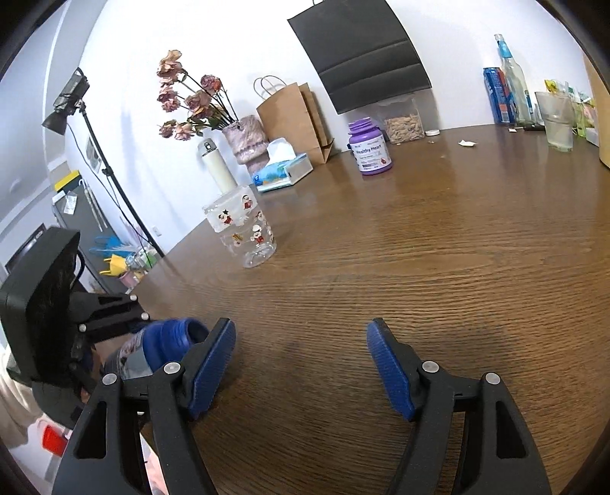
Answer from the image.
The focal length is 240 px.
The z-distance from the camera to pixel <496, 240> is 14.7 cm.
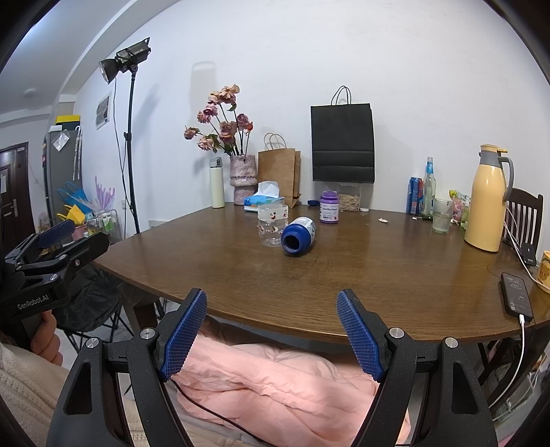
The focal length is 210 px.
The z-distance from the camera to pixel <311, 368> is 23.6 cm.
